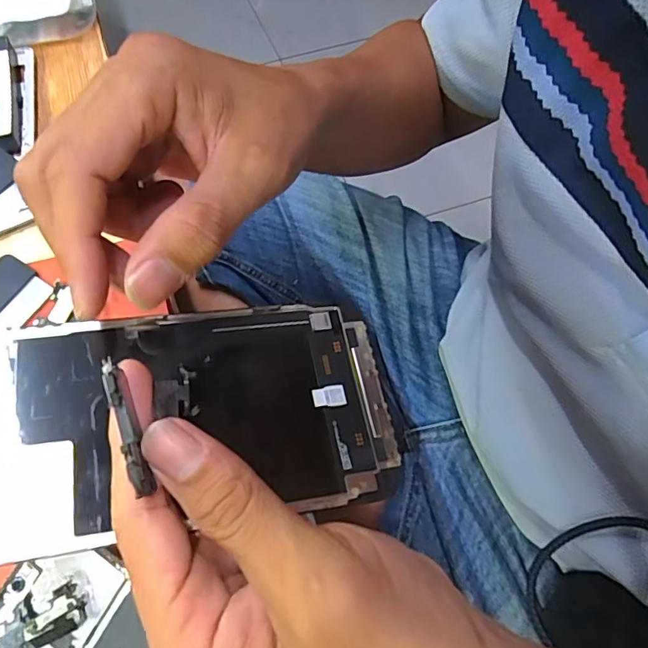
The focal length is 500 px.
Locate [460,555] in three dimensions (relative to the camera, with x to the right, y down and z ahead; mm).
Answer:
(88, 157, 404)

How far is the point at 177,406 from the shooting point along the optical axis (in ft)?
0.548

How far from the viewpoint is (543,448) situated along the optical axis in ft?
1.171

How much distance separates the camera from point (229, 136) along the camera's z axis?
162 mm

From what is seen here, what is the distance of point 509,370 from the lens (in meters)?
0.377

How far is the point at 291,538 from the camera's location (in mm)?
142

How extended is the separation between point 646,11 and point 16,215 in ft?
1.098

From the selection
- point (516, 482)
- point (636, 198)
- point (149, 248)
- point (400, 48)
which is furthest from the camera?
point (516, 482)

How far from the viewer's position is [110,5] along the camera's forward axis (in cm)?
134.7

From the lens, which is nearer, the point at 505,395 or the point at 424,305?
the point at 505,395

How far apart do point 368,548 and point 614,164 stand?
20.1 centimetres

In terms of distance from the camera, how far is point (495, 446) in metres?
0.381

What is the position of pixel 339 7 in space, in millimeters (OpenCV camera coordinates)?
(43, -1044, 1560)

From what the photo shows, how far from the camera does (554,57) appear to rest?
0.257 meters

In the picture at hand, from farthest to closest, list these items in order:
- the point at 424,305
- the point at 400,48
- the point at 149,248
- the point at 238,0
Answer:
the point at 238,0 → the point at 424,305 → the point at 400,48 → the point at 149,248

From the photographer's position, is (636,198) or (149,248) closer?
(149,248)

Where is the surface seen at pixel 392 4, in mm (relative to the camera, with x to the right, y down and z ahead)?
(221, -1082, 1630)

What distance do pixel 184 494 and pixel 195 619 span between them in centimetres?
3.0

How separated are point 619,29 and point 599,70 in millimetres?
18

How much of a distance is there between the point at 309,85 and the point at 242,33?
5.004ft

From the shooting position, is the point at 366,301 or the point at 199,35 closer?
the point at 366,301

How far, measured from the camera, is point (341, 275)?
46.7 centimetres

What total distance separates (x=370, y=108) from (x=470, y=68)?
0.093 m
